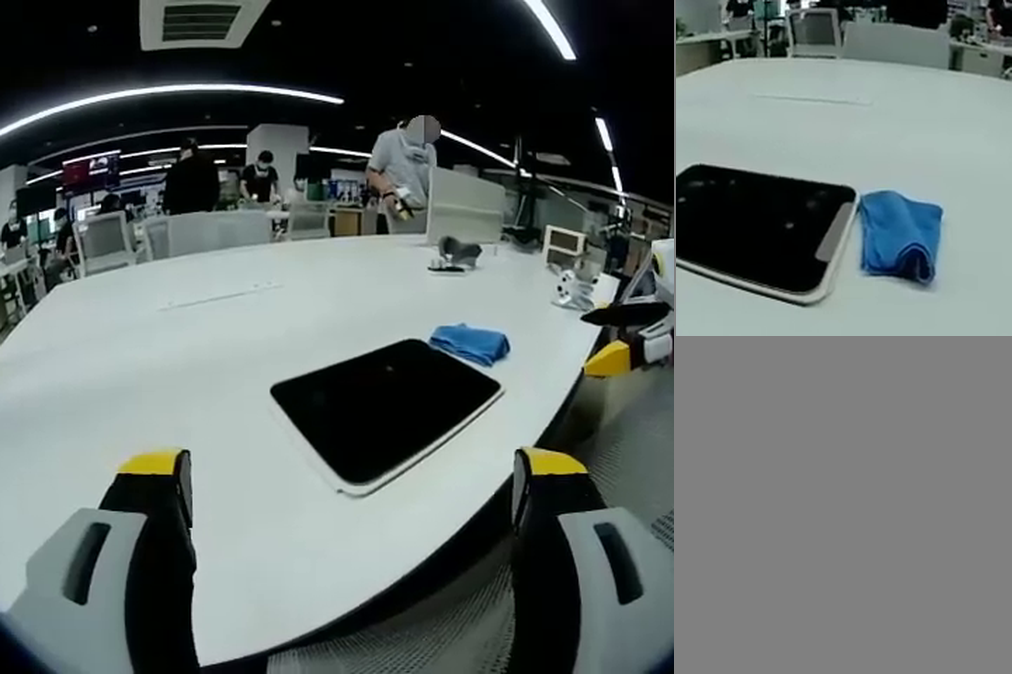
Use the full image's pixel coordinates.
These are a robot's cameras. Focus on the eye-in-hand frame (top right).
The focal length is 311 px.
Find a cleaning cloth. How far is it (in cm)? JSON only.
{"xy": [902, 233], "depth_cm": 24.3}
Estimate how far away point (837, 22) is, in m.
2.108
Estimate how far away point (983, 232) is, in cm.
28.1
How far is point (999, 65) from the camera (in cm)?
254.2
